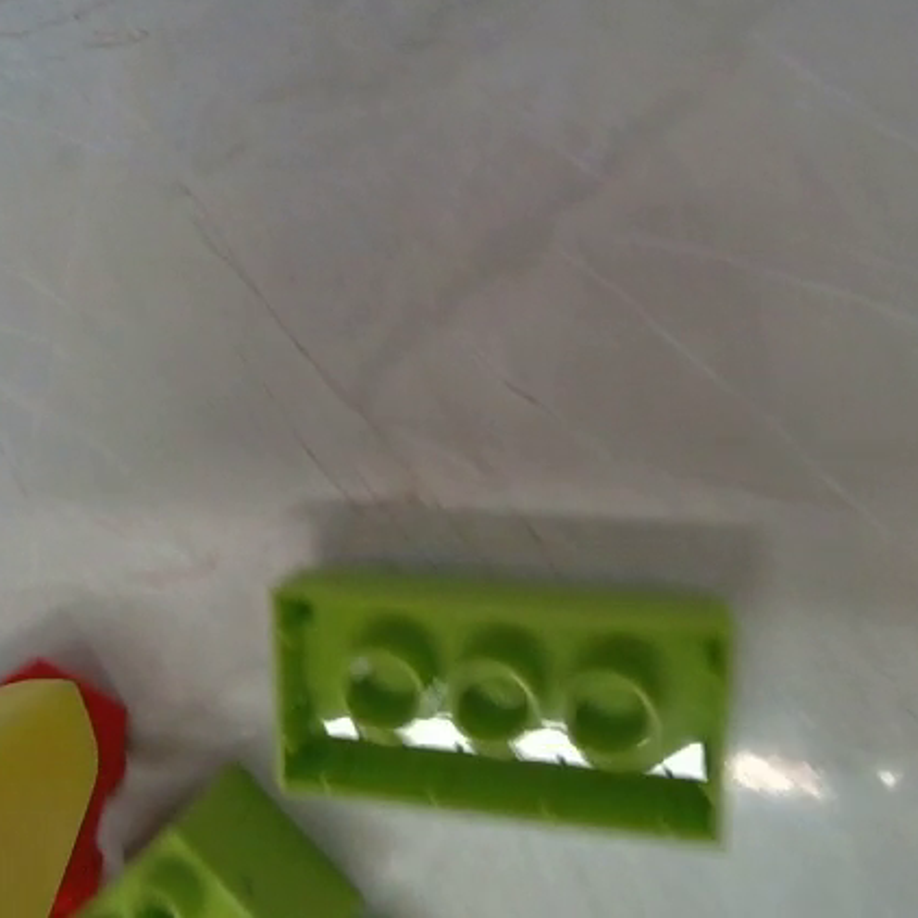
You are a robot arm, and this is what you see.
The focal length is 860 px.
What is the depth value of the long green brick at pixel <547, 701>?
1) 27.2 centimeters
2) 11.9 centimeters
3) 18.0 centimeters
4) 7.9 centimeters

2

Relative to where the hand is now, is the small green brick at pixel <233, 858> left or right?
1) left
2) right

1

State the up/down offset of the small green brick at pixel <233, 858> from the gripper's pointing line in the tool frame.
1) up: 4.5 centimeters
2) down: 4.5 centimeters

2

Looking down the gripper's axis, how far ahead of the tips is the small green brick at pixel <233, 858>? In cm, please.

1.6 centimeters

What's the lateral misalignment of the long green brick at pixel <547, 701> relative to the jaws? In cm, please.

right: 0.5 centimeters

